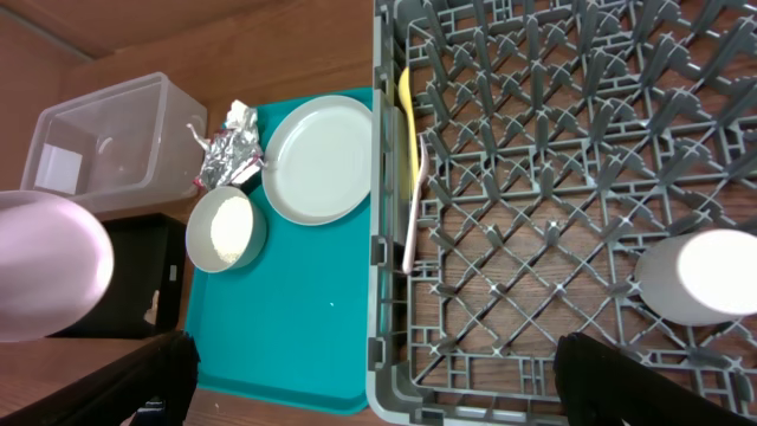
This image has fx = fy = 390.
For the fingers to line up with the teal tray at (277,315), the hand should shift 5 in to the left.
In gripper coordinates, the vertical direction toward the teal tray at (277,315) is down.
